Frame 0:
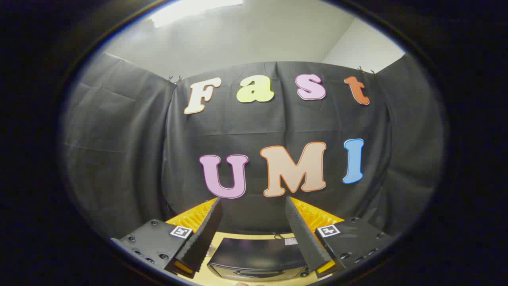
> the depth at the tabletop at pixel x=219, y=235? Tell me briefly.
About 555 millimetres.
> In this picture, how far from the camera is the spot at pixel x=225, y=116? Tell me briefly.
734 millimetres.
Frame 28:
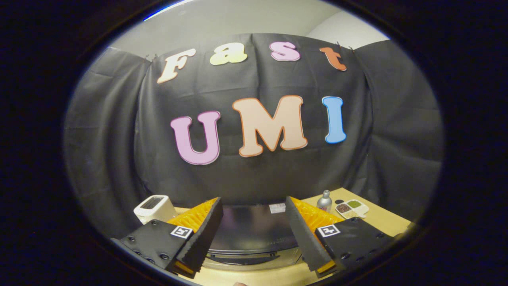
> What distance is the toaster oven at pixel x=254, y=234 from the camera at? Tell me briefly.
360 millimetres from the camera.
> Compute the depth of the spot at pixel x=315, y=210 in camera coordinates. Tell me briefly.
The camera is 97 millimetres from the spot at pixel x=315, y=210.
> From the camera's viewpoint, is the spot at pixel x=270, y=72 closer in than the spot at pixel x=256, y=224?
no
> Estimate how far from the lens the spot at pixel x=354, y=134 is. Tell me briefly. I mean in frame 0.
Depth: 629 millimetres.
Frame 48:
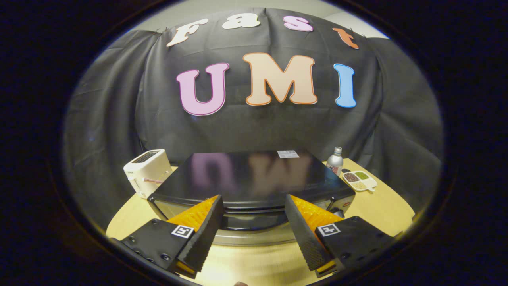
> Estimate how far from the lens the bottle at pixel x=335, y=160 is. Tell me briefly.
It's roughly 385 millimetres from the lens.
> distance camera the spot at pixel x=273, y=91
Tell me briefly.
The depth is 527 millimetres.
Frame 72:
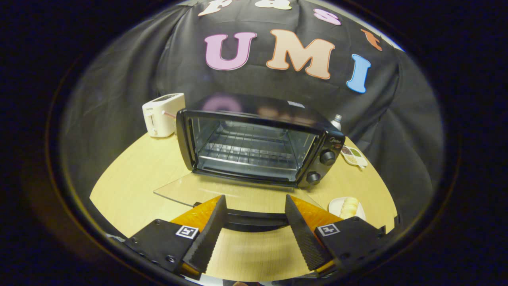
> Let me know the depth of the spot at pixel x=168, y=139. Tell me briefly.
Depth: 393 millimetres.
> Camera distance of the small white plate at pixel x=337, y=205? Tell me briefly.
258 millimetres.
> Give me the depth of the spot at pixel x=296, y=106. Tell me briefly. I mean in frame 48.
The depth is 566 millimetres.
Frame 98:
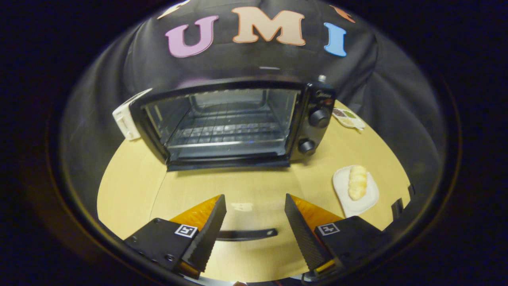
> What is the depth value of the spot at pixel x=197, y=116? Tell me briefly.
346 millimetres.
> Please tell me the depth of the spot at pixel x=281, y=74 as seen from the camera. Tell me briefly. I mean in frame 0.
732 millimetres, roughly.
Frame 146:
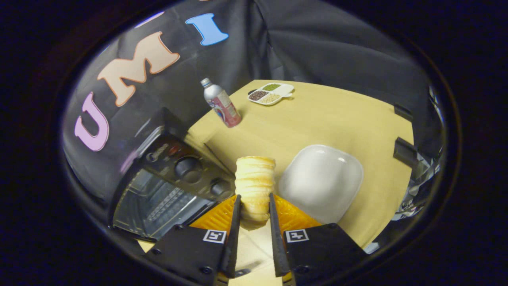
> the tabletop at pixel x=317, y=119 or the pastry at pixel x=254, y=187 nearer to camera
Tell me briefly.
The pastry is in front.
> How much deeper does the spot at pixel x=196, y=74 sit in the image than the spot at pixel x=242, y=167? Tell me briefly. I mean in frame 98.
Depth difference is 234 millimetres.
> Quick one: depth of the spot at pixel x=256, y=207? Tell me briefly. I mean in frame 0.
Estimated at 647 millimetres.
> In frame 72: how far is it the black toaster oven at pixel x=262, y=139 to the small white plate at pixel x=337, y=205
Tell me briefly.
Approximately 321 millimetres.
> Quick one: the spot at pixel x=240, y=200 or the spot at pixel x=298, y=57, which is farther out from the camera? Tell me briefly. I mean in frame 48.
The spot at pixel x=298, y=57 sits farther back.
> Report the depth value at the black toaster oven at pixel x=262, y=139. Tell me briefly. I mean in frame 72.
It's roughly 417 millimetres from the lens.
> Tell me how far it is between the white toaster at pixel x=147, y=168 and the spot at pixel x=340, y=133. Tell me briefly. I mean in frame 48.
Somewhere around 909 millimetres.
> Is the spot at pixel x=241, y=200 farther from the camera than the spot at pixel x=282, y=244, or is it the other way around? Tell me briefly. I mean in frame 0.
The spot at pixel x=241, y=200 is more distant.
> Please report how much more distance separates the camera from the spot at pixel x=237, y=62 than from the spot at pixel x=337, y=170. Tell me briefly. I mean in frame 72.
Roughly 127 millimetres.
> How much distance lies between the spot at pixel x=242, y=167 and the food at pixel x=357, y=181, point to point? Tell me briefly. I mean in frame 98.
257 millimetres or so.
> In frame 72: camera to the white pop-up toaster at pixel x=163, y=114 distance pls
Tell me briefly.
336 millimetres, roughly.
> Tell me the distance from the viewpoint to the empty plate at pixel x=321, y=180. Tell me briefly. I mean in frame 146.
198 millimetres or so.
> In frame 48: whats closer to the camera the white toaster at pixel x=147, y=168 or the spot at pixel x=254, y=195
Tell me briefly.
Pretty sure it's the spot at pixel x=254, y=195.
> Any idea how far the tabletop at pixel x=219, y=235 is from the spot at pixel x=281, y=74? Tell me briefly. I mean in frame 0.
That's roughly 1214 millimetres.
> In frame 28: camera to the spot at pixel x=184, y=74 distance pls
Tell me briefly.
572 millimetres.
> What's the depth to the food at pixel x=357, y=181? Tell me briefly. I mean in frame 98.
213 millimetres or so.
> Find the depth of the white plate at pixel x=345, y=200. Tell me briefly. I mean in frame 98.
200 millimetres, roughly.
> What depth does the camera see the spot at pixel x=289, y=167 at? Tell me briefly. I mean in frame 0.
Close to 640 millimetres.
